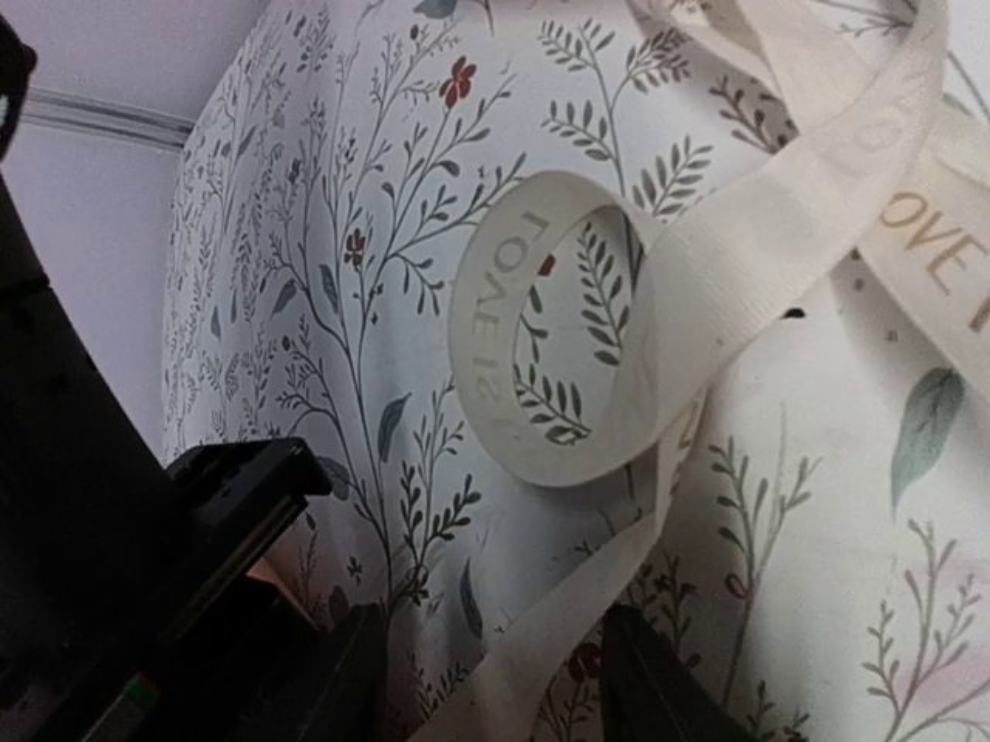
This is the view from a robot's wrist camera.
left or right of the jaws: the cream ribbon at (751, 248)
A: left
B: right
B
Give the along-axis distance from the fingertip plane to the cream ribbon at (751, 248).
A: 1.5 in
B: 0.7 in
B
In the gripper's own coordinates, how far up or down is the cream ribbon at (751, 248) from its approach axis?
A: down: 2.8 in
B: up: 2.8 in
B
